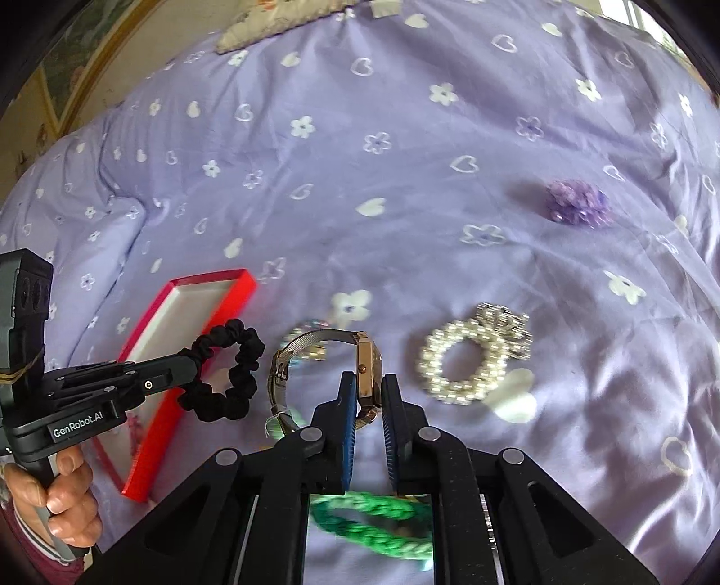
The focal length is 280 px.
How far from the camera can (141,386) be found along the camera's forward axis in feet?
0.392

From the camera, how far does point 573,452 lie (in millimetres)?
110

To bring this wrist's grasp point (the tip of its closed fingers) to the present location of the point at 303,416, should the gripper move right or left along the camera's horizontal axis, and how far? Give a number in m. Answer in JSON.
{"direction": "left", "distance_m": 0.045}

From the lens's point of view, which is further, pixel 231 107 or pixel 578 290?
pixel 231 107

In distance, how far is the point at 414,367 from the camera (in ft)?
0.610

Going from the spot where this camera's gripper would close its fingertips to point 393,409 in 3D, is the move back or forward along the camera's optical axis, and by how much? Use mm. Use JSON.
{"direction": "back", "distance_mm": 39}

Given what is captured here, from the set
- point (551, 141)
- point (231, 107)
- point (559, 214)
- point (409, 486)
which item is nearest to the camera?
point (409, 486)

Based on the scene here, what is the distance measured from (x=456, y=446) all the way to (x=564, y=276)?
0.186 meters

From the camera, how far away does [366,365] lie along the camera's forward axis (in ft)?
0.403

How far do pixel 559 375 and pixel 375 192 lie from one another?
300mm

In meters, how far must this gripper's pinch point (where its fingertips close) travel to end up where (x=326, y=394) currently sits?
0.074

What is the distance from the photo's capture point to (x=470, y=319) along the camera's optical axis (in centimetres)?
18.9

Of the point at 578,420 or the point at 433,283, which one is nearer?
the point at 578,420

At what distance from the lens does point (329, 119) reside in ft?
1.294

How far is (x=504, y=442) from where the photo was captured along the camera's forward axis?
13.4 centimetres

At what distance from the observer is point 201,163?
1.578 feet

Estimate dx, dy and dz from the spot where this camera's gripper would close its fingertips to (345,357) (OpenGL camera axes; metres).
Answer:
(-0.016, 0.000, -0.080)

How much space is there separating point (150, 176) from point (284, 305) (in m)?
0.648

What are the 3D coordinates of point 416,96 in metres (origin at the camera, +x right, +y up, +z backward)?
(0.082, 0.340, -0.343)

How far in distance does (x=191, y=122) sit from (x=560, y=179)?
0.686 metres

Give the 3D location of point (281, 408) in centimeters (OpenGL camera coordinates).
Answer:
(-4.4, -5.3, -13.6)

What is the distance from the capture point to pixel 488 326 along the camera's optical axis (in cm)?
18.1

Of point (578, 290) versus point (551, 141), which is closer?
point (578, 290)

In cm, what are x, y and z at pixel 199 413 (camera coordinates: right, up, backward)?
(-11.3, -7.2, -15.5)

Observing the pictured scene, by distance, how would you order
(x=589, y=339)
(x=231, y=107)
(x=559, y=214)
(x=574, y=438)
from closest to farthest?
(x=574, y=438)
(x=589, y=339)
(x=559, y=214)
(x=231, y=107)

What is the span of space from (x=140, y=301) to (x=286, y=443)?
553mm

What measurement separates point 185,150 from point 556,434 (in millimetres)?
759
